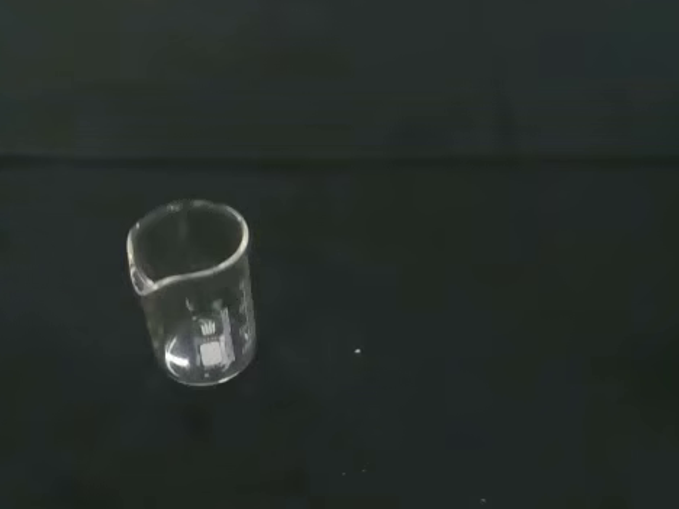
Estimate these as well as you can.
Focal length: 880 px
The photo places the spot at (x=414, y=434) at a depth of 51 centimeters.
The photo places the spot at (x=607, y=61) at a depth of 80 centimeters.
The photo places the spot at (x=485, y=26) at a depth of 85 centimeters.
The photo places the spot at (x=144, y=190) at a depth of 67 centimeters.
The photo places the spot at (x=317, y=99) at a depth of 76 centimeters.
